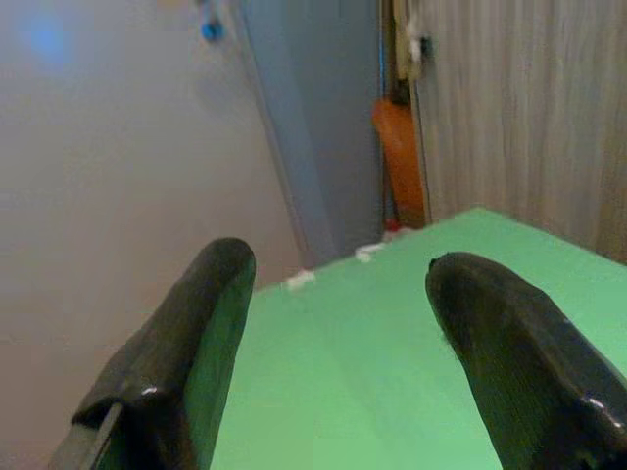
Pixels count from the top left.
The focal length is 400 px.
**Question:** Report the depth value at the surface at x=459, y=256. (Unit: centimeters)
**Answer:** 9.5cm

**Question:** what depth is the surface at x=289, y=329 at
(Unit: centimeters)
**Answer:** 51.2cm

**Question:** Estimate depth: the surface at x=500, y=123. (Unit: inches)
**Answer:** 27.7in

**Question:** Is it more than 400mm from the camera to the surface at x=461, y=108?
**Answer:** yes

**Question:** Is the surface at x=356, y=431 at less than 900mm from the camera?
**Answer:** yes

